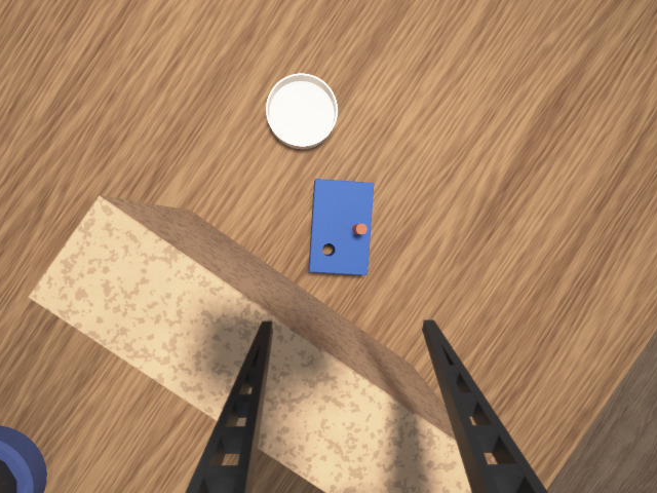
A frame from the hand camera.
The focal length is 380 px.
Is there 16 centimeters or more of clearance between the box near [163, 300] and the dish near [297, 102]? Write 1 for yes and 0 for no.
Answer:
0
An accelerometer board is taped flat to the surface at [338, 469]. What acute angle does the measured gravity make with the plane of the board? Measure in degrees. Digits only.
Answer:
90
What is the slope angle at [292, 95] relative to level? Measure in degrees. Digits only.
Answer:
0
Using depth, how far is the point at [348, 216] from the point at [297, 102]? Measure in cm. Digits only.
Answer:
11
